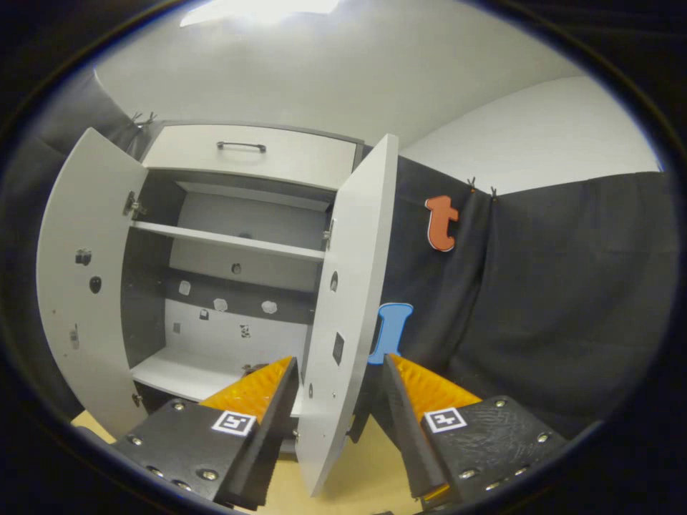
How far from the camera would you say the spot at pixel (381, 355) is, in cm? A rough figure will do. Approx. 82 centimetres
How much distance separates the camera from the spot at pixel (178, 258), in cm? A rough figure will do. Approx. 63 centimetres
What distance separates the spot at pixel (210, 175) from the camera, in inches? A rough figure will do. Approx. 17 inches
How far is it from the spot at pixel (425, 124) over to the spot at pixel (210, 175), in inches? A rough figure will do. Approx. 98 inches
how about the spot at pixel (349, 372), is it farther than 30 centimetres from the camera No
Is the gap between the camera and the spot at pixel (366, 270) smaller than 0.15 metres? No
